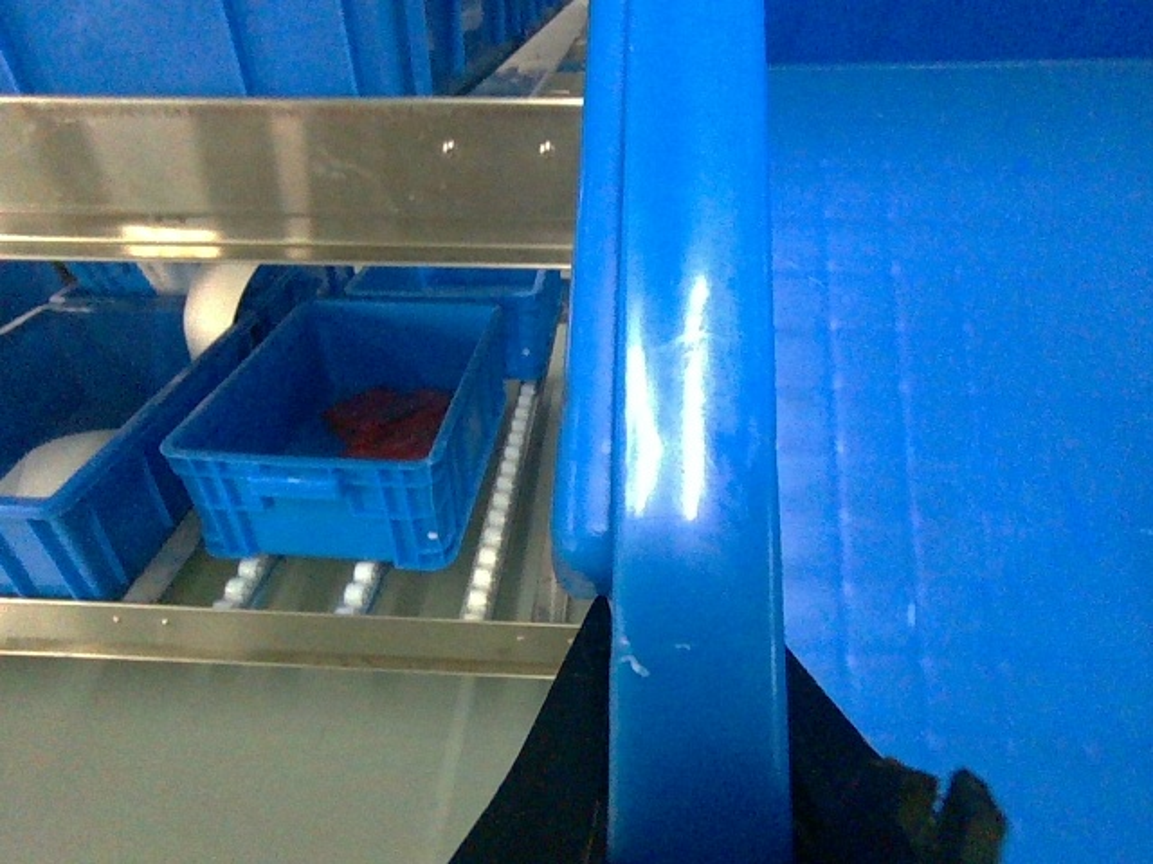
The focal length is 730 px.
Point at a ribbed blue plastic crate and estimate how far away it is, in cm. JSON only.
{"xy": [274, 486], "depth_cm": 80.2}
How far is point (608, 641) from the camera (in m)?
0.082
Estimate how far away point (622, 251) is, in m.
0.077
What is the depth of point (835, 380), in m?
0.237
